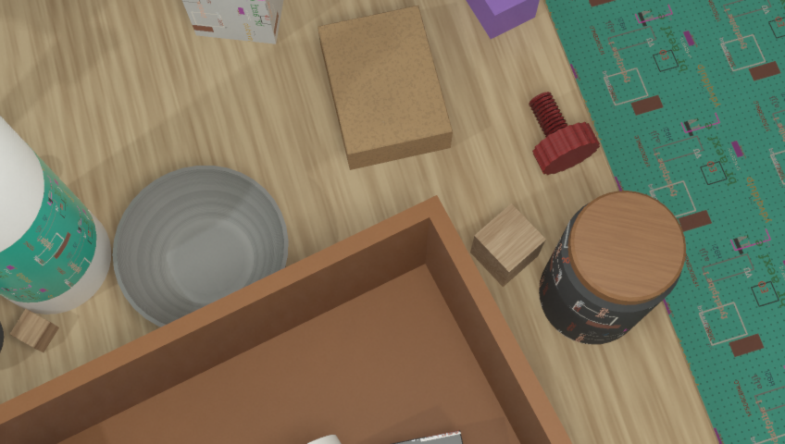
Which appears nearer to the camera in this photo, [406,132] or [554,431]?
[554,431]

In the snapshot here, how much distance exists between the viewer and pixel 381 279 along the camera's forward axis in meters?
0.757

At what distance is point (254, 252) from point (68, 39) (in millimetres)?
243

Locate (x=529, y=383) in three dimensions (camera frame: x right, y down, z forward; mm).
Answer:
(85, 100, 632)

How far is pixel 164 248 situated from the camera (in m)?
0.779

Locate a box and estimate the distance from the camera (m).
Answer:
[385, 87], 0.785 m

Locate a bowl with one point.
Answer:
(196,240)

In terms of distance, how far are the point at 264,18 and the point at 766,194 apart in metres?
0.976

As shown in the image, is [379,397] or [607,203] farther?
[379,397]

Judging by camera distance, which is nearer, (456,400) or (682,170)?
(456,400)

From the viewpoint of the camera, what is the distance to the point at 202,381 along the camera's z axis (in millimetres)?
751

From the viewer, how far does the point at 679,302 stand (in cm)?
146.4

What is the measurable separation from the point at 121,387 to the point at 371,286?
0.633 ft

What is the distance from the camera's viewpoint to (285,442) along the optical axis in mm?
738

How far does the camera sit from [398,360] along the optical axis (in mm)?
755

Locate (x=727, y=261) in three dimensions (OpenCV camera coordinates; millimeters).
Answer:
(484, 57, 1482)

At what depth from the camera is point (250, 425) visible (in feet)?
2.433

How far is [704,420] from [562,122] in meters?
0.243

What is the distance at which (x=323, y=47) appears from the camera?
2.608 feet
